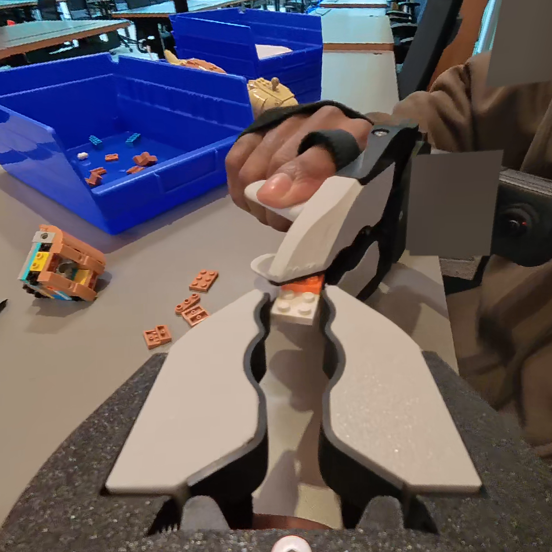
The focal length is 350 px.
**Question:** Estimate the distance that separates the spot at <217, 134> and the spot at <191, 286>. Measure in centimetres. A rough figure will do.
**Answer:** 26 cm

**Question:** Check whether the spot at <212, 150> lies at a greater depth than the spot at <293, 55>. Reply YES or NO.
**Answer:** NO

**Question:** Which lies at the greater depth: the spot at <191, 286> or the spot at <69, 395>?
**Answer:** the spot at <191, 286>

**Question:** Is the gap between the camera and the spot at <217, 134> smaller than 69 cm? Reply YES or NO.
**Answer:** YES

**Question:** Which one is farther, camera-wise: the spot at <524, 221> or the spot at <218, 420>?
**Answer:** the spot at <524, 221>

